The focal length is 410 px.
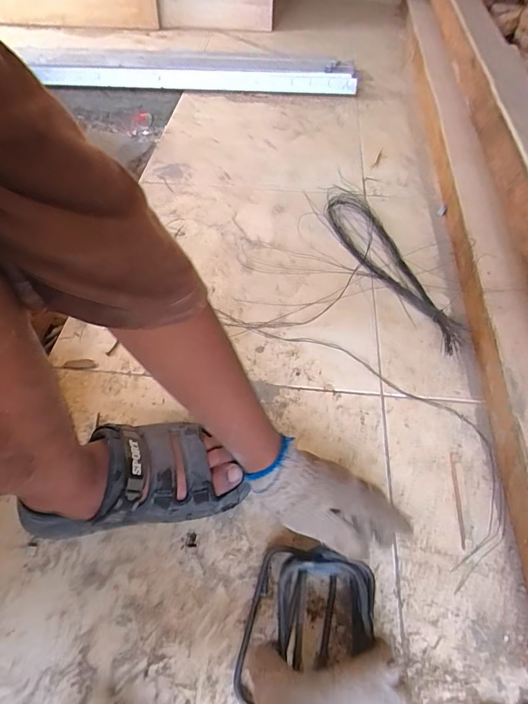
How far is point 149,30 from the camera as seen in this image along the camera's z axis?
4.808 feet

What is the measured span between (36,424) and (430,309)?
57.1cm

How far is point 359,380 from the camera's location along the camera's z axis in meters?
0.590

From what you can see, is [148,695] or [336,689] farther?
[148,695]

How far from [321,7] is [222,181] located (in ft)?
4.302

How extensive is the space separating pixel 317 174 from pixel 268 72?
1.479ft

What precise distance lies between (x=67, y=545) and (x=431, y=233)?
779 millimetres

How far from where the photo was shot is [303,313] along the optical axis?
0.662m

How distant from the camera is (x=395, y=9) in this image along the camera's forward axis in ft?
5.118

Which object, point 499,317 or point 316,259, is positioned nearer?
point 499,317

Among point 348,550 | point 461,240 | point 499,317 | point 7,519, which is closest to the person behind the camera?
point 348,550

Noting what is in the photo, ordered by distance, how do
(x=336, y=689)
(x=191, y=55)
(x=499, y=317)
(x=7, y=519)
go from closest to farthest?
(x=336, y=689) → (x=7, y=519) → (x=499, y=317) → (x=191, y=55)

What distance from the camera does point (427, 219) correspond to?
0.807 metres

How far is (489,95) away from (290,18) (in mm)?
1229

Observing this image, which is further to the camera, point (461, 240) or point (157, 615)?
point (461, 240)

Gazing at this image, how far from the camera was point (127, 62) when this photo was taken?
1186mm

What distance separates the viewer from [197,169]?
0.945 meters

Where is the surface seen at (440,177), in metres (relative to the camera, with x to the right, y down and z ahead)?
(0.374, -0.370, 0.863)

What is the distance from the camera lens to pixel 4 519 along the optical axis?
46.7cm

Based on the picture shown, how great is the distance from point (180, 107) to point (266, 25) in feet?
2.046

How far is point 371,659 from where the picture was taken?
340mm

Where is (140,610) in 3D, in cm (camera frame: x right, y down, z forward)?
(-12.9, 26.8, 42.4)

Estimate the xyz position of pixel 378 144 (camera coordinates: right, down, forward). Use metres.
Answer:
(0.276, -0.500, 0.982)
